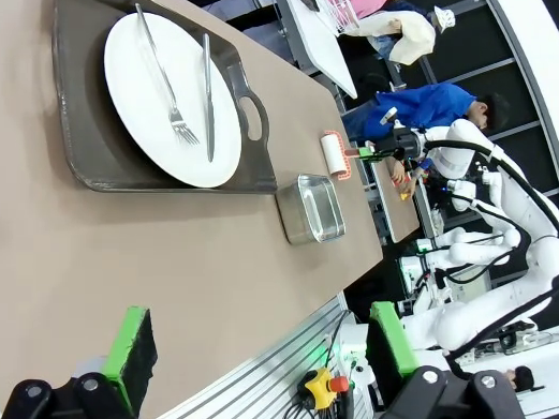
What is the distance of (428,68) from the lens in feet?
14.606

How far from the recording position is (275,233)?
646 millimetres

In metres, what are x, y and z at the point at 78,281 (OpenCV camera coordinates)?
(-0.176, 0.064, 0.308)

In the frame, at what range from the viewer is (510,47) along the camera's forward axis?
3.887m

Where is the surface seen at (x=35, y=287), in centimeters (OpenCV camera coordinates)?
(-19.6, 6.4, 26.8)

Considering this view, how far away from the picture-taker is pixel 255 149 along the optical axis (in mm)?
655

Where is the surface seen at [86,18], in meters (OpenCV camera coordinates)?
(-0.225, -0.226, 0.382)

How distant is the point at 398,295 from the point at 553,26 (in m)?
4.031

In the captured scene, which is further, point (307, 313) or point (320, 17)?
point (320, 17)

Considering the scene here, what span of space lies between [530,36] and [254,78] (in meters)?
4.571

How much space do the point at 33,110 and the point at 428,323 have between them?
1.043 meters

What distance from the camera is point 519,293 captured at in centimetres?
84.9

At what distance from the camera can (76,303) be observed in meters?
0.299

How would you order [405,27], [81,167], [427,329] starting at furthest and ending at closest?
[405,27]
[427,329]
[81,167]

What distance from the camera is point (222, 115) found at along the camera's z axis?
56.7 cm

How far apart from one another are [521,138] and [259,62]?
4.382 m

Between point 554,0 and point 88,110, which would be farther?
point 554,0

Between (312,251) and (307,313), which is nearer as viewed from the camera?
(307,313)

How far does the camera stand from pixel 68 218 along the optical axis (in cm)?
31.5

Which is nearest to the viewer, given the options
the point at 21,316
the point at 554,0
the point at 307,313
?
the point at 21,316

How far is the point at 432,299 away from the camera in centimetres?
258.8

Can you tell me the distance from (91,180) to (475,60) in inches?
194.69

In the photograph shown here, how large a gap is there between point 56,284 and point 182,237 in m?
0.180
